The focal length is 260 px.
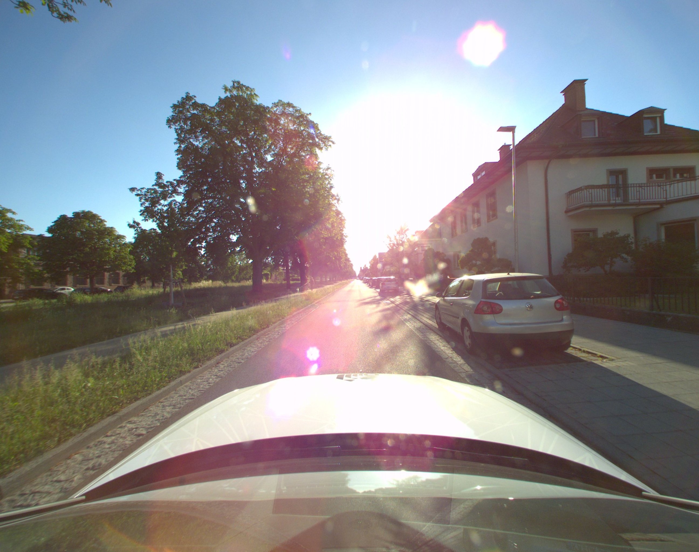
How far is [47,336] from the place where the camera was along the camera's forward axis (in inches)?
235

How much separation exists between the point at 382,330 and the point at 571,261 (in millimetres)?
11719

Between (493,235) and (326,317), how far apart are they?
14.2 m

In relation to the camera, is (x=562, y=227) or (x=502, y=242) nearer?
(x=562, y=227)

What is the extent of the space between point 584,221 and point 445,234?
14078mm

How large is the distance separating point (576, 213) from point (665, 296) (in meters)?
5.55

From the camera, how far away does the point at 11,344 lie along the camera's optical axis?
557cm

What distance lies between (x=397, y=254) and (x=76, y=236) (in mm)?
39699

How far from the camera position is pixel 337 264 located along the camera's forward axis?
67.9 meters

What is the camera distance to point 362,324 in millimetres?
8292

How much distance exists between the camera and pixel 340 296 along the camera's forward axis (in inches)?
868

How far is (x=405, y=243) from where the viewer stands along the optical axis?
40.7m

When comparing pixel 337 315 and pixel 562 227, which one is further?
pixel 562 227

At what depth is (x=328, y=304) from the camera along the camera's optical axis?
1582 centimetres

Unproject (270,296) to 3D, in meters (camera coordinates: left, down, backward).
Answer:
(6.55, 1.71, -20.47)

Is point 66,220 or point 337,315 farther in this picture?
point 66,220

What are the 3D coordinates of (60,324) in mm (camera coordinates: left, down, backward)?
(8533, 1433, -7583)

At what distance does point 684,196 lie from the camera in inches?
558

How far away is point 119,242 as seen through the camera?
115 feet

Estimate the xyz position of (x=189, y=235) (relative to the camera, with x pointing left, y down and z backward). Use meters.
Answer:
(10.65, -2.46, -16.92)

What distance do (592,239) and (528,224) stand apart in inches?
118

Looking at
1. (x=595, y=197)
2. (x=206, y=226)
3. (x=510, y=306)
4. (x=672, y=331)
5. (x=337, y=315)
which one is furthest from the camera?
(x=206, y=226)

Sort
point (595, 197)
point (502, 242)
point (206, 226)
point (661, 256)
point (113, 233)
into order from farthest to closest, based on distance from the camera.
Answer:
point (113, 233) > point (206, 226) > point (502, 242) > point (595, 197) > point (661, 256)
